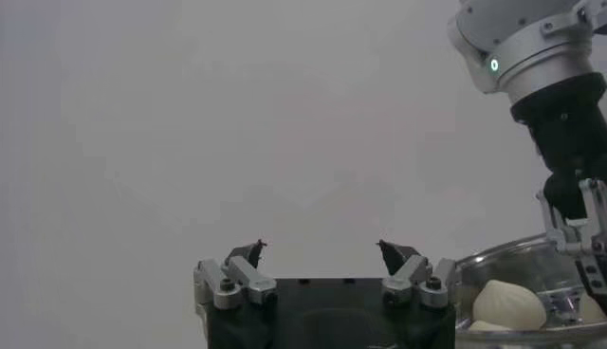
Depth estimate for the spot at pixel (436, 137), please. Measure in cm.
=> 66.1 centimetres from the camera.
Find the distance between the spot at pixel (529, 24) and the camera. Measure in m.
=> It's 0.236 metres away.
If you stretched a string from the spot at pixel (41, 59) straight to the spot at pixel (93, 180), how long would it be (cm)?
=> roughly 24.3 centimetres
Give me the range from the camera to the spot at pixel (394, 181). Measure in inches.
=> Estimated at 25.7 inches.
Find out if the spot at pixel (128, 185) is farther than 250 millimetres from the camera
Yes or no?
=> Yes.
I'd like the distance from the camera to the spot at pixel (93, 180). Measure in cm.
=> Its depth is about 56.6 centimetres.
